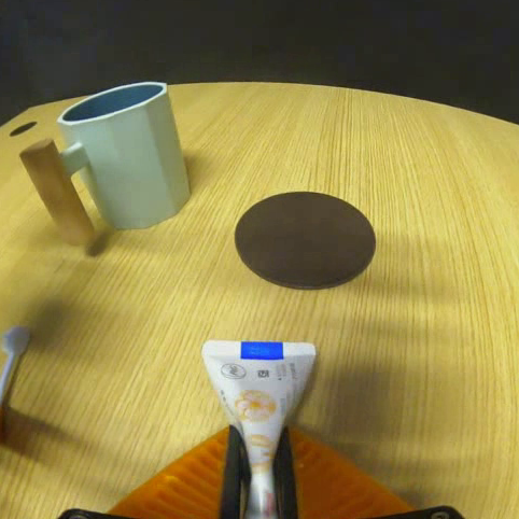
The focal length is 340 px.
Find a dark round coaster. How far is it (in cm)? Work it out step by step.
Pixel: (305, 239)
Edges: (235, 241), (376, 241)
Size in the image = 376 − 235 = 141 px
Actual size ≈ 8.7 cm
Depth = focal length × actual size ÷ size in the image = 340 × 8.7 ÷ 141 = 21.0 cm
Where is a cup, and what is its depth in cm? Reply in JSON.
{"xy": [126, 154], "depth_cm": 17.8}
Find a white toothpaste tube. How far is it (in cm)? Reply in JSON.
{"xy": [260, 380], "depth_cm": 13.9}
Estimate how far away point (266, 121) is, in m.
0.32
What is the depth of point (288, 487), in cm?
9.2
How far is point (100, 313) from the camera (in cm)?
18.5
